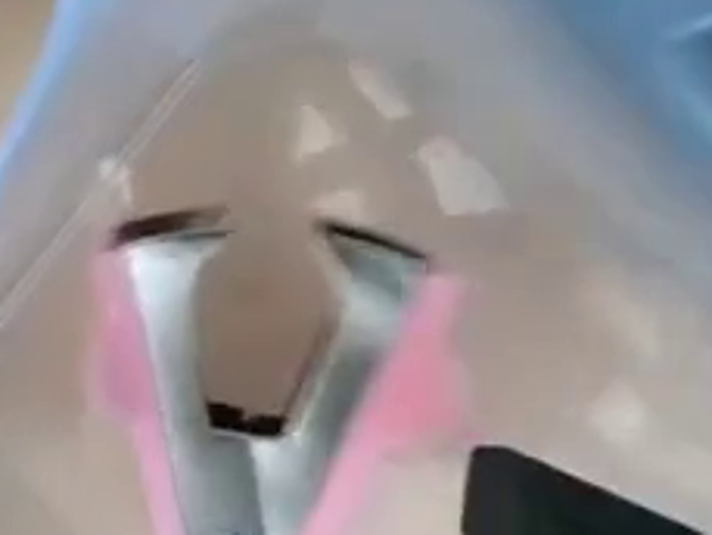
what is distance between the pink staple remover @ (x=268, y=412) and the point at (x=169, y=76)
Answer in a sentence.

As the crow flies, the pink staple remover @ (x=268, y=412) to the point at (x=169, y=76) is 5.2 cm.

depth from camera for the pink staple remover @ (x=268, y=412)
Answer in a sentence.

In camera coordinates, the pink staple remover @ (x=268, y=412) has a depth of 15.3 cm.

what's the real distance the point at (x=178, y=4) to the point at (x=73, y=94)
Answer in a sentence.

The segment joining the point at (x=178, y=4) and the point at (x=73, y=94) has a length of 2.0 cm.

Compute the depth of the point at (x=73, y=94) in camera coordinates. Answer in a sentence.

The range from the camera to the point at (x=73, y=94) is 14.2 cm.

If I'm looking through this camera, how far away is the point at (x=169, y=76)? Answer in a sentence.

Seen from the camera, the point at (x=169, y=76) lies at a depth of 14.4 cm.

What is the depth value of the point at (x=76, y=440)? Answer in a sentence.

The estimated depth of the point at (x=76, y=440) from the camera is 14.9 cm.

At what distance from the camera does the point at (x=178, y=4) appear? Answer in a sentence.

Along the camera's viewing axis, the point at (x=178, y=4) is 14.3 cm out.

Please report the distance between the lens and the point at (x=424, y=38). Answer in a sentence.

Measured from the camera, the point at (x=424, y=38) is 14.9 cm away.

